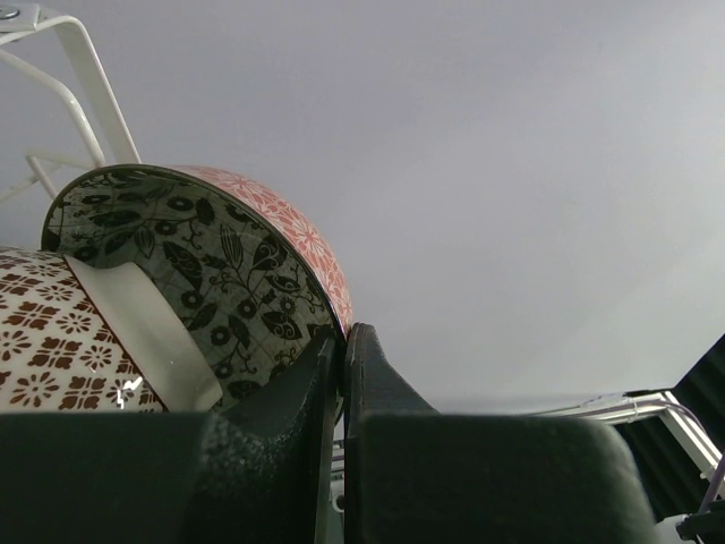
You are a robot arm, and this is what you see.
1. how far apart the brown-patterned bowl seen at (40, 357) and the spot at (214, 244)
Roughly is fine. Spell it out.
three inches
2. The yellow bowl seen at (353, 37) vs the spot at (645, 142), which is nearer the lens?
not in this picture
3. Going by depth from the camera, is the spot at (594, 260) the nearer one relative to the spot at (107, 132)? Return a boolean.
false
